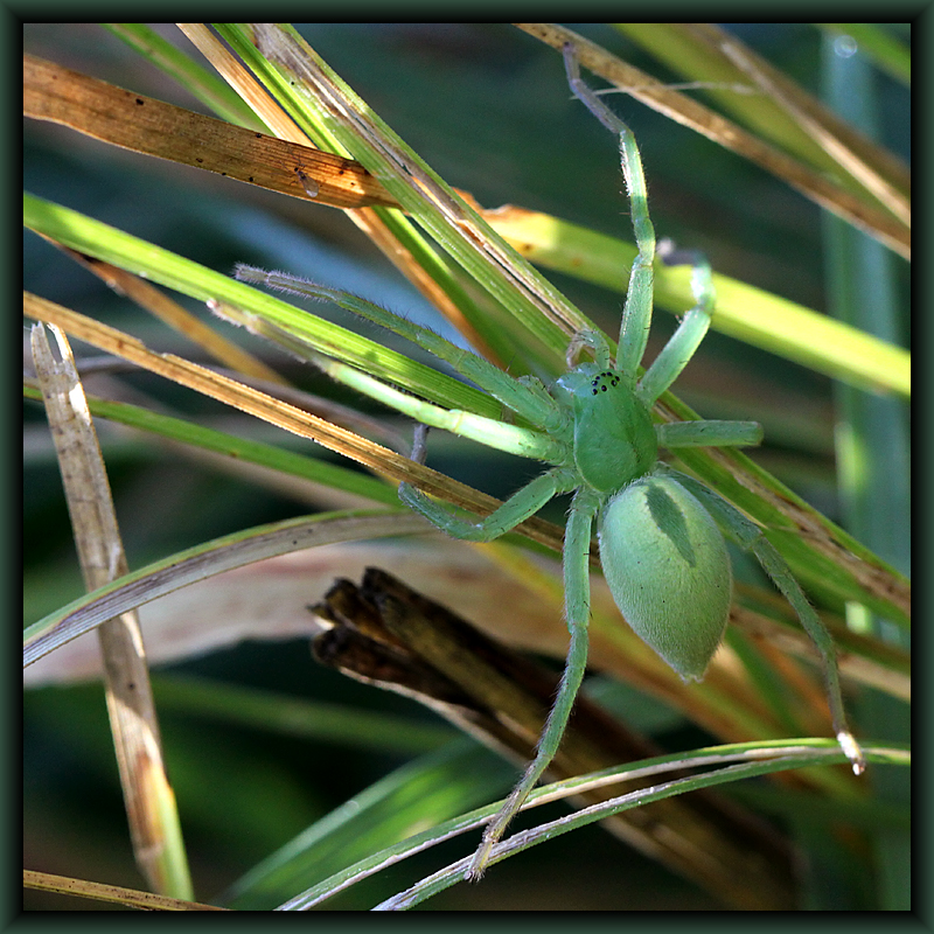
**How far does the green spider at (605, 478) sit from the blade of grass at (120, 628)? Reply in plain English.**
In the real scene, the blade of grass at (120, 628) and the green spider at (605, 478) are separated by 3.0 centimetres, point to point.

**From the camera, how far is the blade of grass at (120, 628)? Reply in plain English.**
From the lens, the blade of grass at (120, 628) is about 7.4 centimetres away.

**What is the distance between the camera and the green spider? Reply in plain English.**
Measured from the camera, the green spider is 7.7 centimetres away.

**Does the spot at pixel (417, 565) fall at a range of less than 20 centimetres from the camera? (yes/no)**
yes

**what's the real distance the spot at pixel (768, 799) to the spot at pixel (674, 631)
Reply in plain English.**
Straight-line distance, the spot at pixel (768, 799) to the spot at pixel (674, 631): 2.3 centimetres.

